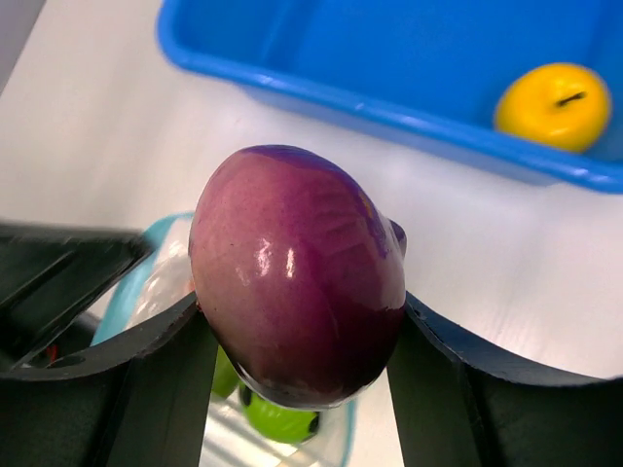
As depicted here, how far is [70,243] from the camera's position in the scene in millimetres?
183

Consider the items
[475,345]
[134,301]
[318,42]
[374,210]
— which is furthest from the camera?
[318,42]

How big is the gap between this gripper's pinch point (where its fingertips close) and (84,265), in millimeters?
117

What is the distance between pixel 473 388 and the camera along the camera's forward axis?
67 mm

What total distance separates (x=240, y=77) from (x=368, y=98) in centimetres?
10.3

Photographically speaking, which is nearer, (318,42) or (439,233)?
(439,233)

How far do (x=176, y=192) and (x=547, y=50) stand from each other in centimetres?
40.6

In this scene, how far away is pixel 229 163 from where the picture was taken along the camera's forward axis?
10.5 centimetres

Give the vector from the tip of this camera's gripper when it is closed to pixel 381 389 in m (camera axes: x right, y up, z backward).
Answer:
(0.069, -0.123, -0.207)

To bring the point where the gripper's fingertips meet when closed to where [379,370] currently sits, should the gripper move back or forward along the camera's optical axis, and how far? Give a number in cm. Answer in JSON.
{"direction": "back", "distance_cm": 4.3}

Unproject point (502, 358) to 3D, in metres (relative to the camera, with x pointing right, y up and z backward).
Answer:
(0.039, -0.025, -0.077)

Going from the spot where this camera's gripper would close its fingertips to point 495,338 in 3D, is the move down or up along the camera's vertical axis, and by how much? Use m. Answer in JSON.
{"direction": "down", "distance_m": 0.071}

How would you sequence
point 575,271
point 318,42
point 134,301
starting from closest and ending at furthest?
point 134,301 < point 575,271 < point 318,42

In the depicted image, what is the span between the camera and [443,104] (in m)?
0.375

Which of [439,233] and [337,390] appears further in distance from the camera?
[439,233]

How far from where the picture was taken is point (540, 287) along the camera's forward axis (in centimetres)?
33.8

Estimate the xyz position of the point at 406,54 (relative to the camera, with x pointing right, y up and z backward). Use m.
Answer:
(0.098, 0.187, -0.390)

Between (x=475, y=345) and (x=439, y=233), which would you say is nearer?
(x=475, y=345)

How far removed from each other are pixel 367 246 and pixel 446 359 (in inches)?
1.23

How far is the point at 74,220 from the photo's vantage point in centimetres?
46.1

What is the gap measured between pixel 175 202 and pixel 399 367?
1.217 feet

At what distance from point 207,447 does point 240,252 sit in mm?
375

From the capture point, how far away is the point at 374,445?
1.152 feet

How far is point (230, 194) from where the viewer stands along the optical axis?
0.315ft

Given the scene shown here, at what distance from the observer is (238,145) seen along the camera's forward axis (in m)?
0.424

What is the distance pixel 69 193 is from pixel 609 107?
1.844ft

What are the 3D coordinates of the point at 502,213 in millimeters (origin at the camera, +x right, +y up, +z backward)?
(178, 22, -353)
